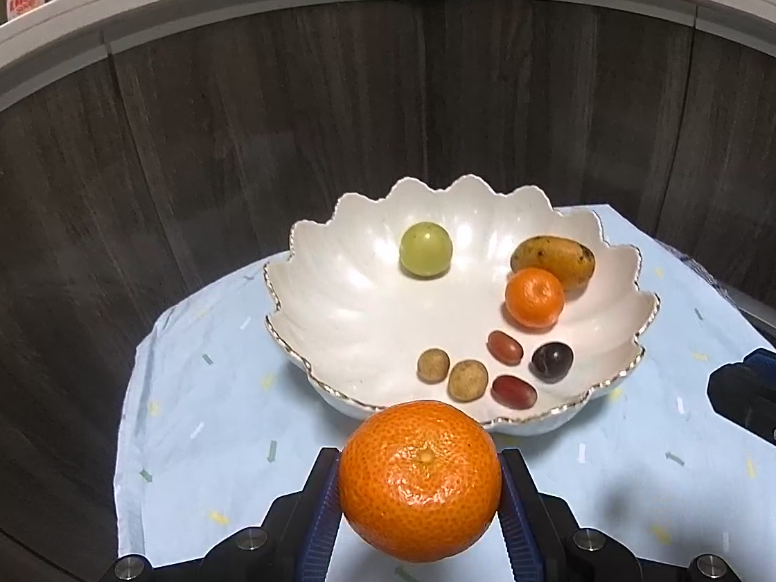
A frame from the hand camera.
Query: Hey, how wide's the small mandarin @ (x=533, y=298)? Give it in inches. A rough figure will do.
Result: 2 inches
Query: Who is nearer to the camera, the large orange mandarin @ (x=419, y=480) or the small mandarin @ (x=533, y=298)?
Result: the large orange mandarin
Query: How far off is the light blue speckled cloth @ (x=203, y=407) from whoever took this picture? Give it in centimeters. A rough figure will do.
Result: 28 centimeters
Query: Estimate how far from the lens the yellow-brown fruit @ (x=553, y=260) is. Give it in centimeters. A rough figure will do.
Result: 32 centimeters
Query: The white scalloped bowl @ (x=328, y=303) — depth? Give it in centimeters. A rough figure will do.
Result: 34 centimeters
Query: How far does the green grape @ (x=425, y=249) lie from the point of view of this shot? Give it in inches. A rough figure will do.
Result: 14 inches
